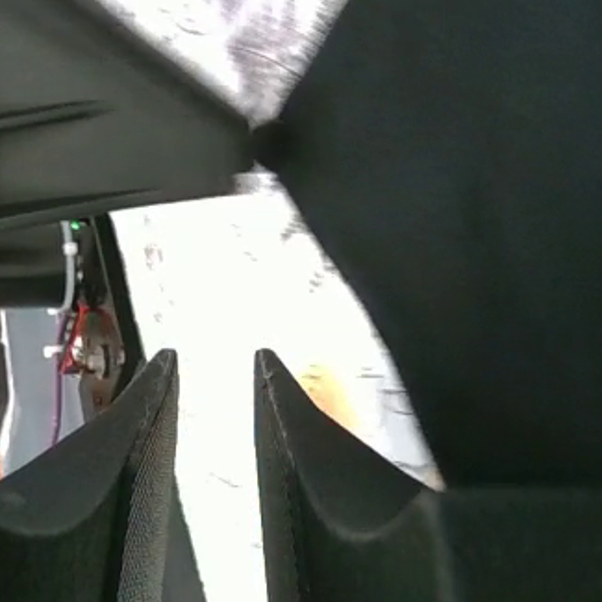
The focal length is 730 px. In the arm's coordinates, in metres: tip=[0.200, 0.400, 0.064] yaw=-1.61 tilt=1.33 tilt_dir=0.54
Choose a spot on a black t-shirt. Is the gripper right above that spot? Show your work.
Black t-shirt: at (591, 152)
Spot straight below the gripper: (405, 360)
Gap right in the image ≈ 0.056 m
Gap up in the image ≈ 0.036 m
Image right, in the arm's axes = (cos(yaw), sin(yaw)) = (cos(-1.61), sin(-1.61)) = (-0.039, -0.999)
Image up, in the arm's axes = (-sin(yaw), cos(yaw)) = (0.999, -0.039)
Move = gap right × image right + gap up × image up = 0.056 × (-0.039, -0.999) + 0.036 × (0.999, -0.039) = (0.034, -0.057) m
New position = tip + move = (0.200, 0.400) + (0.034, -0.057) = (0.234, 0.343) m
Length of the move = √(0.034² + (-0.057)²) = 0.066 m
Lined up (within 0.02 m)? 0.066 ≥ 0.02, so no
